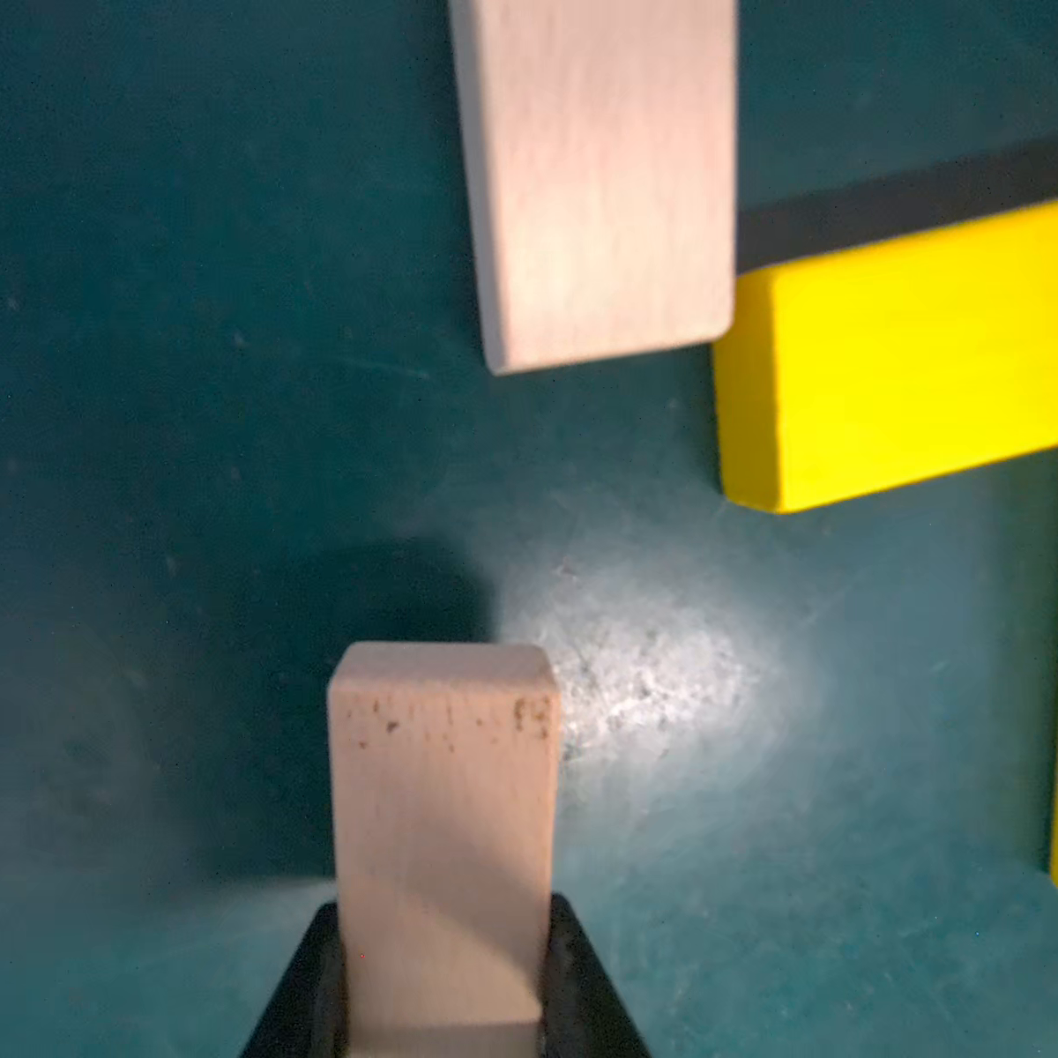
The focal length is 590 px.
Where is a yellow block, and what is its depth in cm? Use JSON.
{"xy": [928, 354], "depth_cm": 7.7}
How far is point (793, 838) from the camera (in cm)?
11.2
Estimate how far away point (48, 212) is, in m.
0.073
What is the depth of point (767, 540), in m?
0.094
